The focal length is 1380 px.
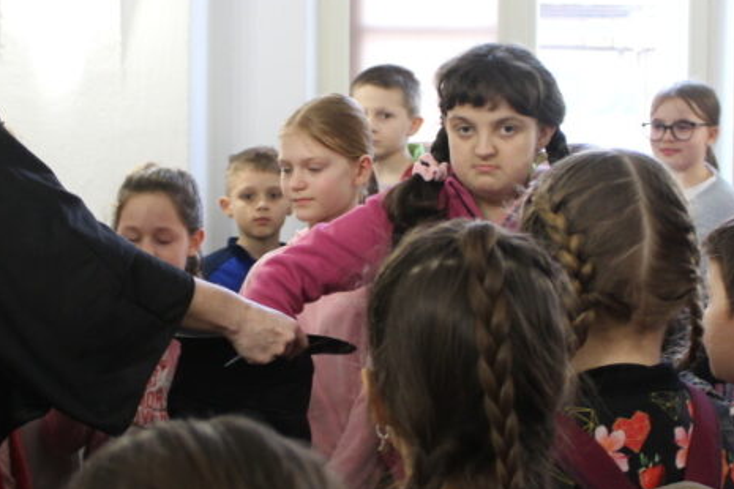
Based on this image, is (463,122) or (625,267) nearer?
(625,267)

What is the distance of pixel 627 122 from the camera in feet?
19.0

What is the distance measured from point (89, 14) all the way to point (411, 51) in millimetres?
1340

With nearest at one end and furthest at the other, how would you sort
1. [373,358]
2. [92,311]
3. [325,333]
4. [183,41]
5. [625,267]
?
[373,358]
[625,267]
[92,311]
[325,333]
[183,41]

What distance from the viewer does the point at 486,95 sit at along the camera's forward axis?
236cm

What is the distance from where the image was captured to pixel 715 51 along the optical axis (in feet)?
18.3

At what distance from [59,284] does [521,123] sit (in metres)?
0.88

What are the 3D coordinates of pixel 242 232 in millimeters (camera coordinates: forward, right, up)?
(3895, -353, 33)

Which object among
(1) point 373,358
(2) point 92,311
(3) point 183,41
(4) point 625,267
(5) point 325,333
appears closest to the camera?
(1) point 373,358

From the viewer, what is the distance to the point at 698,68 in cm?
558

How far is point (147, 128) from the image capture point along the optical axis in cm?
535

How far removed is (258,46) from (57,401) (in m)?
3.92

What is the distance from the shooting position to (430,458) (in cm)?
126

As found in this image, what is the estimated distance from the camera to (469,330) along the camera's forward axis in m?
1.26

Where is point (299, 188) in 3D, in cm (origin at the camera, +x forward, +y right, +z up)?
(313, -15, 13)

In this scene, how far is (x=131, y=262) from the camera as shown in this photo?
77.0 inches

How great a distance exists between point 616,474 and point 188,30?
4.11m

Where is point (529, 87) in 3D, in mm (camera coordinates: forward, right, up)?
(2374, 277, 269)

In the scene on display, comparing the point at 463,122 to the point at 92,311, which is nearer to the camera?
the point at 92,311

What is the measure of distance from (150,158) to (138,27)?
516 millimetres

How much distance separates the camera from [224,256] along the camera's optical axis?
4.15m

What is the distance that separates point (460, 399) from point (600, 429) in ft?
1.04
